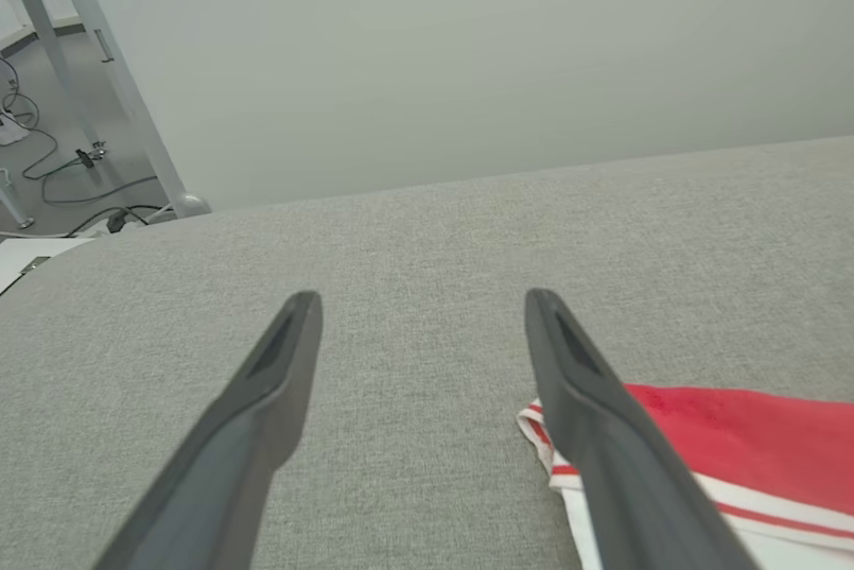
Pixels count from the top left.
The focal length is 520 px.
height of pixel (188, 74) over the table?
3.7 centimetres
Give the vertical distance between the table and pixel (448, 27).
4.5 centimetres
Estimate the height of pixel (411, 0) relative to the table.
7.6 centimetres
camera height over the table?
20.5 centimetres
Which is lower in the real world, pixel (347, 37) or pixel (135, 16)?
Pixel (347, 37)
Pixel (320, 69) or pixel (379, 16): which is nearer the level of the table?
Pixel (320, 69)
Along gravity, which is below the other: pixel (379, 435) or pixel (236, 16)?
Pixel (379, 435)
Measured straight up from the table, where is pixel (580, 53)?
0.0 centimetres
